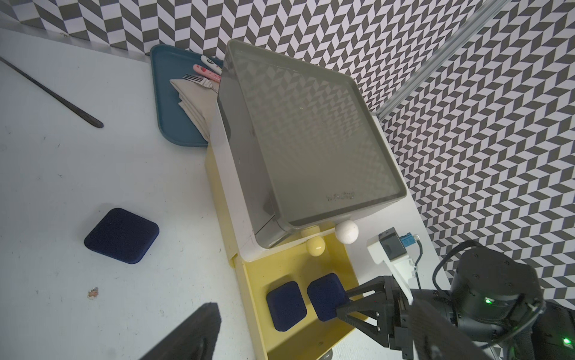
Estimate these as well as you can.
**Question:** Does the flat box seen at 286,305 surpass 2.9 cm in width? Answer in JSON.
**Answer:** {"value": true}

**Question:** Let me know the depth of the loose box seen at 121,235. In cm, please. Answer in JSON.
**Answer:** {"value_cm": 26.2}

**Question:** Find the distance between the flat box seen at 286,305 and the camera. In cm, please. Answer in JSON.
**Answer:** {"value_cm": 33.5}

